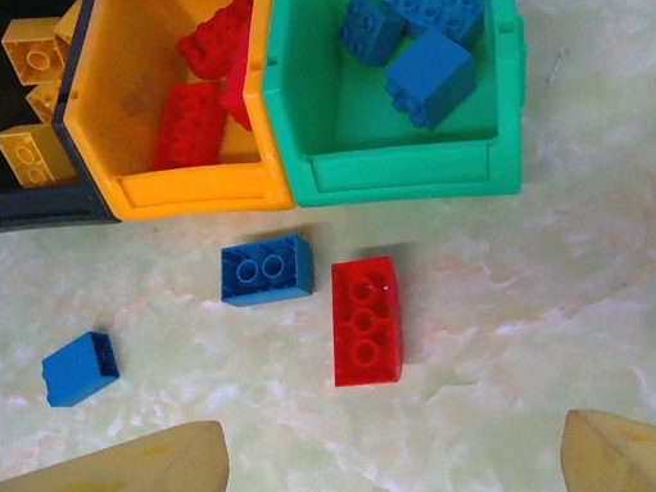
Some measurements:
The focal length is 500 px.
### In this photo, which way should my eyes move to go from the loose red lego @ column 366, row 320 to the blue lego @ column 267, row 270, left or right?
left

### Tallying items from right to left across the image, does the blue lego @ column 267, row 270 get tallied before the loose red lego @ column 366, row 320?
no

